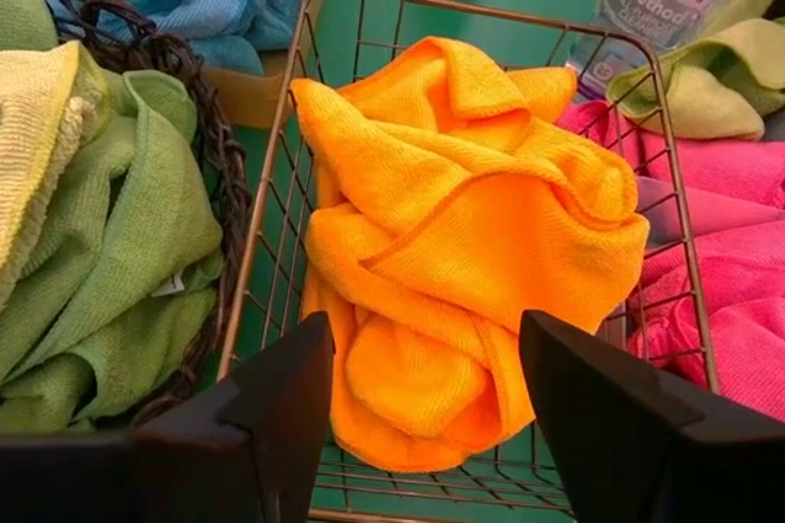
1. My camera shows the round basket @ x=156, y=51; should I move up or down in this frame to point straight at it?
up
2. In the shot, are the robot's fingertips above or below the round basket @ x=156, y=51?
below
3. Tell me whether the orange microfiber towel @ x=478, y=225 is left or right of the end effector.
right
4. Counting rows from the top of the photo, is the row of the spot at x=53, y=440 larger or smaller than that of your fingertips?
larger
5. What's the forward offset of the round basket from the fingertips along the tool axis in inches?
8.0
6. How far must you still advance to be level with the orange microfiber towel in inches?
4.5
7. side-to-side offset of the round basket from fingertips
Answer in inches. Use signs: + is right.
-5.6
